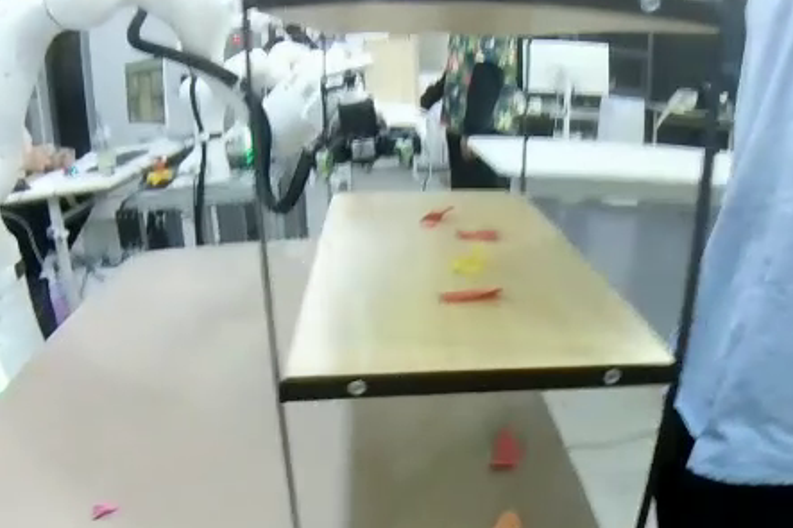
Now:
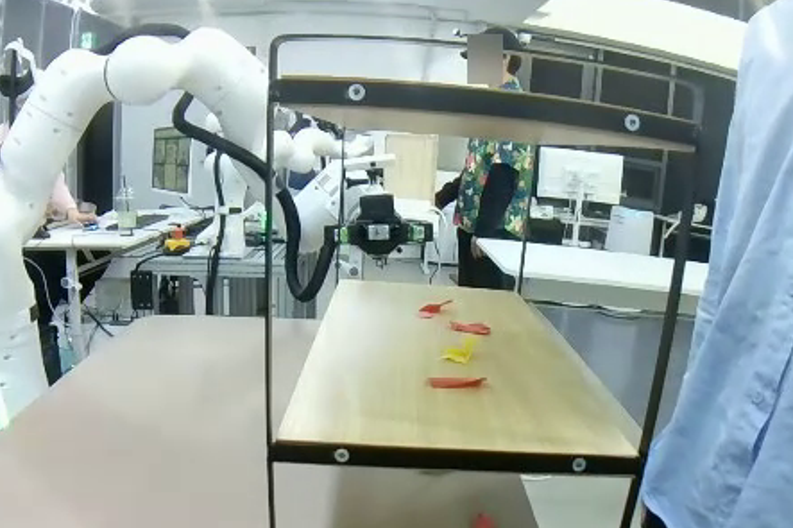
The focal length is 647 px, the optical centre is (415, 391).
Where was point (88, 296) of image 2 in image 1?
[75, 242]
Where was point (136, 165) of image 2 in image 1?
[111, 103]
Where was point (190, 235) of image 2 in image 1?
[172, 166]
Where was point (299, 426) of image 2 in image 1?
[308, 360]
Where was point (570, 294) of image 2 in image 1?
[571, 190]
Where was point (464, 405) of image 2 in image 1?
[480, 319]
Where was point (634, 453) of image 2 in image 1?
[669, 359]
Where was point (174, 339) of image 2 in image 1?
[165, 277]
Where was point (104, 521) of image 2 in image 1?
[113, 478]
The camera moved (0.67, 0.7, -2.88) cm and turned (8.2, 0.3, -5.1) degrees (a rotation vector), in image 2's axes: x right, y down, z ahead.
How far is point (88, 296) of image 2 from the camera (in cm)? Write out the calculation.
Match in image 1: (75, 242)
Lens distortion: too large to triangulate
Depth ≈ 247.4 cm
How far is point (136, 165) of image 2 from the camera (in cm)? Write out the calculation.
Match in image 1: (111, 103)
Lens distortion: too large to triangulate
Depth ≈ 469.1 cm
